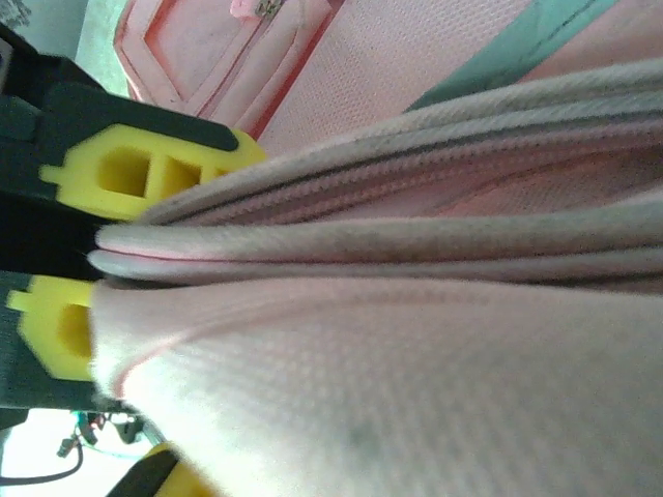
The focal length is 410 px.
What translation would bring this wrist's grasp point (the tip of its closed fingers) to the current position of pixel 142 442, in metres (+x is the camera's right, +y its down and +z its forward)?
(-0.174, 0.138, 0.275)

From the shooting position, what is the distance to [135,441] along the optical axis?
14.78 inches

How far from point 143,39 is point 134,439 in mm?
339

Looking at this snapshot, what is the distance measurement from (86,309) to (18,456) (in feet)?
2.150

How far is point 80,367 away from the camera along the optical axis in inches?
3.21

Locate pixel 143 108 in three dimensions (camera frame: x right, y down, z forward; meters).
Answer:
(-0.041, -0.032, 0.089)

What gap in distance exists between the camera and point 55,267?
0.098m

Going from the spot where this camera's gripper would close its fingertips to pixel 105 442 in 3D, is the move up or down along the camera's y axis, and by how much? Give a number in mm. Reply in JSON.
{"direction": "down", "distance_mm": 158}

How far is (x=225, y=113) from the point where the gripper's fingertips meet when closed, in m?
0.177

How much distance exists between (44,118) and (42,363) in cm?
5.1

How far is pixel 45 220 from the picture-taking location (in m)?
0.095

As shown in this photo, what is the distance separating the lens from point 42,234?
96mm

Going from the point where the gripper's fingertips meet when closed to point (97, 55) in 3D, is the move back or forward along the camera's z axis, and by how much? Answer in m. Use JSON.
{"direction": "forward", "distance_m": 0.366}

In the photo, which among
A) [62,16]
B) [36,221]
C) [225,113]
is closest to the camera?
[36,221]

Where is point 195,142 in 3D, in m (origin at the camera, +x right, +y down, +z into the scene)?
(-0.030, -0.025, 0.091)

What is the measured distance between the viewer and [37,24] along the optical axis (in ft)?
1.666

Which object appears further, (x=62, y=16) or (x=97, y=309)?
(x=62, y=16)

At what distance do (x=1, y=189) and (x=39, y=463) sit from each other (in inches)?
23.22

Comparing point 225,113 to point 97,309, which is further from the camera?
point 225,113

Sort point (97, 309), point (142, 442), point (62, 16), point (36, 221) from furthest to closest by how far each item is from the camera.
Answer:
point (62, 16) → point (142, 442) → point (36, 221) → point (97, 309)

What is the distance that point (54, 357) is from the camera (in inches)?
3.18

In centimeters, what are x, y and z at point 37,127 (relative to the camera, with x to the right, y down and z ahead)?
(-6.1, -2.6, 8.4)

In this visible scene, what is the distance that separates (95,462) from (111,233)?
459 mm

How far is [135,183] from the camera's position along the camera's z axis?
9.4cm

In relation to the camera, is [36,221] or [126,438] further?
[126,438]

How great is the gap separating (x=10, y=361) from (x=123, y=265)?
3.1cm

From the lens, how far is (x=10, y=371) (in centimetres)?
7.9
